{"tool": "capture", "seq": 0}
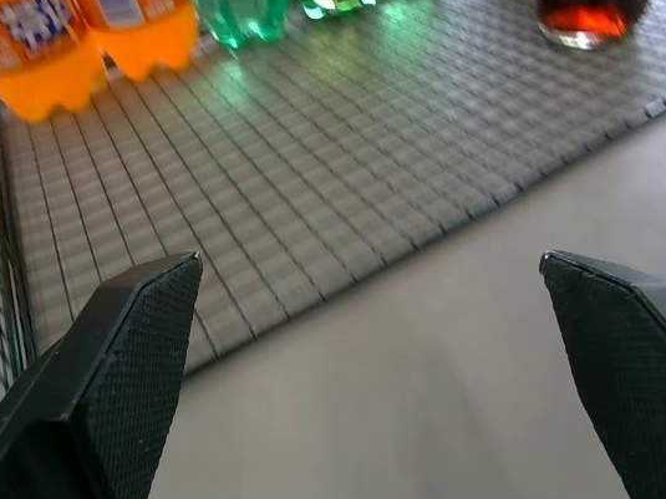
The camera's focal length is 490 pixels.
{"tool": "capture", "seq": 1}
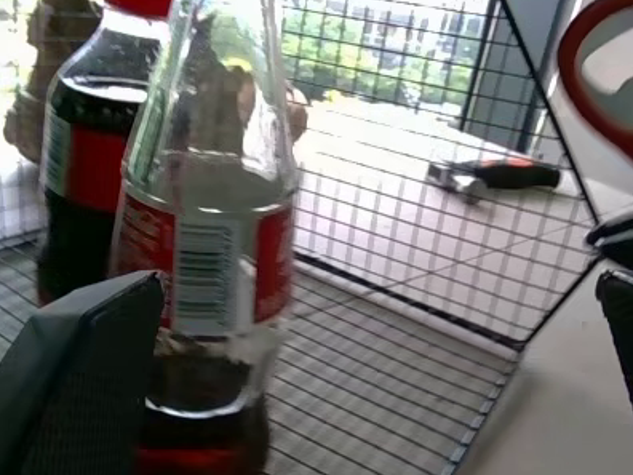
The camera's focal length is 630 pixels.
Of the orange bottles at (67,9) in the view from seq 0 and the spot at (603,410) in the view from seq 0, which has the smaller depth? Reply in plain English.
In the comparison between the orange bottles at (67,9) in the view from seq 0 and the spot at (603,410) in the view from seq 0, the closer to the camera is the spot at (603,410) in the view from seq 0.
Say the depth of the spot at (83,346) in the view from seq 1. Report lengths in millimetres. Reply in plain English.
The distance between the lens and the spot at (83,346) in the view from seq 1 is 69 millimetres.
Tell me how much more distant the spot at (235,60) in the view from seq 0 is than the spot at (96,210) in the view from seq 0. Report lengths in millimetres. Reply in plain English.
Depth-wise, the spot at (235,60) in the view from seq 0 exceeds the spot at (96,210) in the view from seq 0 by 80 millimetres.
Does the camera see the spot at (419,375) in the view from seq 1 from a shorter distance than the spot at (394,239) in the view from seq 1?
Yes.
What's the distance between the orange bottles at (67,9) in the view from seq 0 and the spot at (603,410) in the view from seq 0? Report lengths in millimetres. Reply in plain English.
Measured in 3D, the distance from the orange bottles at (67,9) in the view from seq 0 to the spot at (603,410) in the view from seq 0 is 276 millimetres.
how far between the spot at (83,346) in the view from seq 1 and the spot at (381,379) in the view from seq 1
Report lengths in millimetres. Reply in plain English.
From the spot at (83,346) in the view from seq 1 to the spot at (381,379) in the view from seq 1 it is 231 millimetres.
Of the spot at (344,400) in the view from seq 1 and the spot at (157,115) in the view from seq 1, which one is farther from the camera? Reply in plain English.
From the camera's viewpoint, the farther of the spot at (157,115) in the view from seq 1 and the spot at (344,400) in the view from seq 1 is the spot at (344,400) in the view from seq 1.
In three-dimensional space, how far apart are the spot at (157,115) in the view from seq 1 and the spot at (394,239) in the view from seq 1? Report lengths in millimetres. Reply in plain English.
From the spot at (157,115) in the view from seq 1 to the spot at (394,239) in the view from seq 1 it is 297 millimetres.
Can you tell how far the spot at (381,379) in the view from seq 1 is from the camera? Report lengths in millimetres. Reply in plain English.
The camera's distance to the spot at (381,379) in the view from seq 1 comes out to 287 millimetres.
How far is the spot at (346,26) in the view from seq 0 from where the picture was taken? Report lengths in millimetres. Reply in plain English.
The estimated depth of the spot at (346,26) in the view from seq 0 from the camera is 310 millimetres.
